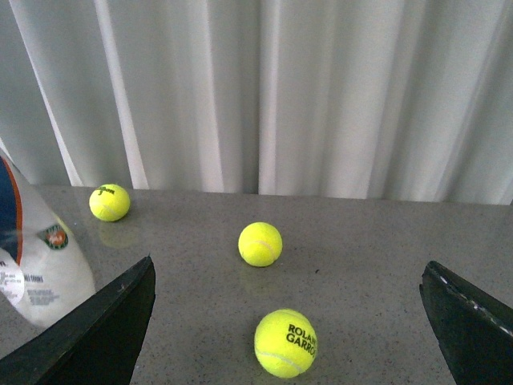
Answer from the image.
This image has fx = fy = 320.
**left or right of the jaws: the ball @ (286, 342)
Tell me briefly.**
Looks like right.

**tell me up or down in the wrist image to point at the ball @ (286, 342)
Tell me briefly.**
Down, toward the ball @ (286, 342).

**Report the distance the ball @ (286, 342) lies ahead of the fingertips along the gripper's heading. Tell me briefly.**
Close to 5.0 in.

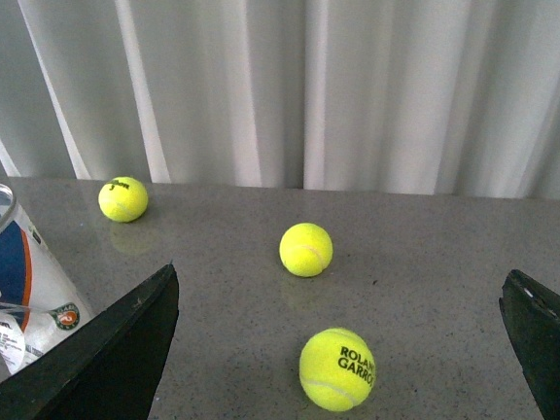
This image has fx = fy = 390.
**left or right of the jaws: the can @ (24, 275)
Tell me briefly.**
Looks like left.

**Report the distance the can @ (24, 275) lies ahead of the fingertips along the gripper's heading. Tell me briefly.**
Close to 4.3 in.

